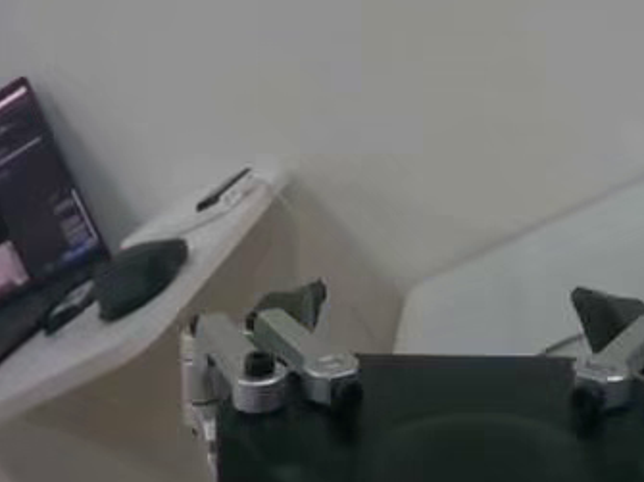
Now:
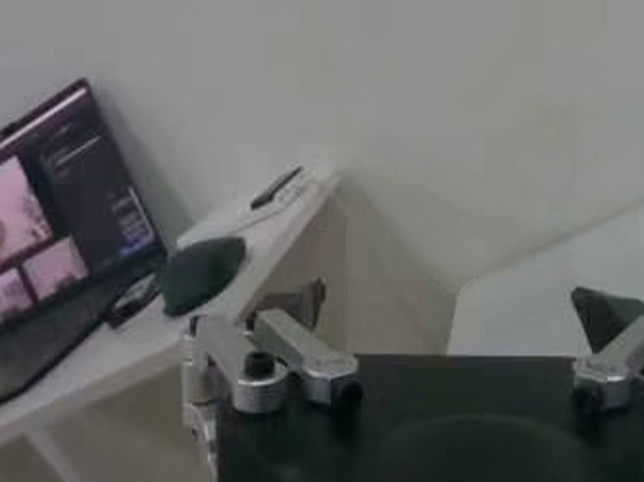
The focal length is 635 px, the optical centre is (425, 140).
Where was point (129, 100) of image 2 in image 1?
[71, 100]
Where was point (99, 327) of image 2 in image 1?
[34, 334]
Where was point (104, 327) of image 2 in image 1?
[40, 334]
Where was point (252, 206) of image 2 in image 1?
[198, 208]
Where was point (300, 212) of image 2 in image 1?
[246, 213]
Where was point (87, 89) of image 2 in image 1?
[27, 88]
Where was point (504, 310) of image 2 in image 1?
[452, 310]
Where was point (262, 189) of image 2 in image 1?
[208, 190]
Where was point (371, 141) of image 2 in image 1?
[321, 141]
